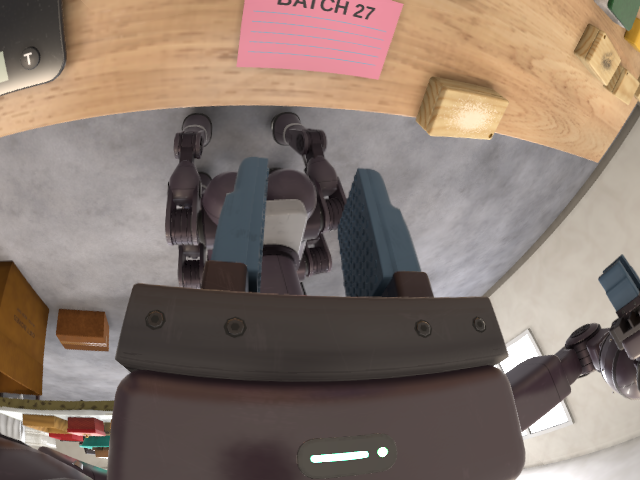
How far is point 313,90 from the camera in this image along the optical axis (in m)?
0.247

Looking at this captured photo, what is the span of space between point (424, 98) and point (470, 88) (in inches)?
2.04

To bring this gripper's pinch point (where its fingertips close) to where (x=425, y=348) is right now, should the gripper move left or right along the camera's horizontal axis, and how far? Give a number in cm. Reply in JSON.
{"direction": "right", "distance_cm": 3.0}

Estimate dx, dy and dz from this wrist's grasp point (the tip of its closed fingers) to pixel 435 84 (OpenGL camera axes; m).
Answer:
(0.118, 0.133, -0.128)

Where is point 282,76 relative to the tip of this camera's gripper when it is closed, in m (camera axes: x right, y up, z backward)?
(-0.025, 0.117, -0.098)

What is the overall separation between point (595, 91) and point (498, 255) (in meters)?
3.186

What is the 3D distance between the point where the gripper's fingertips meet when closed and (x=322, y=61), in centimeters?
16.1

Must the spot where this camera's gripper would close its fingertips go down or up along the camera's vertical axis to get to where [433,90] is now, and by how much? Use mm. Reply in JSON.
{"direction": "up", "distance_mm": 129}

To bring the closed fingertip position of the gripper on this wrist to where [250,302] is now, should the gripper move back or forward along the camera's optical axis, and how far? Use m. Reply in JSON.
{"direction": "back", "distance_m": 0.065}

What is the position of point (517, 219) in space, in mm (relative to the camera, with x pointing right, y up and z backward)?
(1899, 197, -2526)

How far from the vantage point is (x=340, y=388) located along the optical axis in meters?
0.057

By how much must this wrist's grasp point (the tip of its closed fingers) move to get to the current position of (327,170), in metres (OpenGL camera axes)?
(0.027, 0.180, -0.730)

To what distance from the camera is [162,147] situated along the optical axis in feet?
3.444

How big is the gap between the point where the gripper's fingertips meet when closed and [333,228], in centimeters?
73.5

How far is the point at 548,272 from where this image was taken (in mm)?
3073

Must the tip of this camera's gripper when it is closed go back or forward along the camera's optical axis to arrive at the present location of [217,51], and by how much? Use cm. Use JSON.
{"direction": "forward", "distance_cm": 6.4}

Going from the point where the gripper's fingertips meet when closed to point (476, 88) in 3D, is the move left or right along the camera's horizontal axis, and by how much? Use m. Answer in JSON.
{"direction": "right", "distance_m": 0.173}

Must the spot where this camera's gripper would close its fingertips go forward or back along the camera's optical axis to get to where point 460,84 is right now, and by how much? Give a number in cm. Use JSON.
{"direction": "forward", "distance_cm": 13.5}

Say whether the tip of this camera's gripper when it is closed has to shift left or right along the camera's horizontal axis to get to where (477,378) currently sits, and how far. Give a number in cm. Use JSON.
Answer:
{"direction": "right", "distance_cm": 4.3}

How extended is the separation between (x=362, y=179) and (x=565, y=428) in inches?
187.93
